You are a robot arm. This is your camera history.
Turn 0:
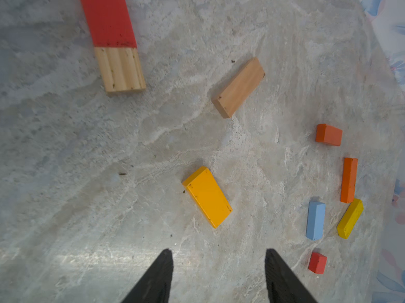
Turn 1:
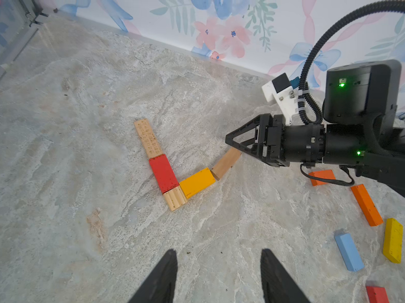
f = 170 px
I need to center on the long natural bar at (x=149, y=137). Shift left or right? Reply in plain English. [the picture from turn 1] The answer is left.
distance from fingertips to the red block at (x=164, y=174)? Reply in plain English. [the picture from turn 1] Close to 21.9 cm.
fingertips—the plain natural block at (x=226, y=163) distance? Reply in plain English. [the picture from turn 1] Around 24.6 cm, I'd say.
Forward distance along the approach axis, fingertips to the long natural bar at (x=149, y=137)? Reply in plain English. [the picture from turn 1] Roughly 22.8 cm.
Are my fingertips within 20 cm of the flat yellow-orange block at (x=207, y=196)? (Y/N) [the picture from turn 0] Y.
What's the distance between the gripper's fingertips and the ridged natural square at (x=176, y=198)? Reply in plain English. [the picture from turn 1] 20.1 cm away.
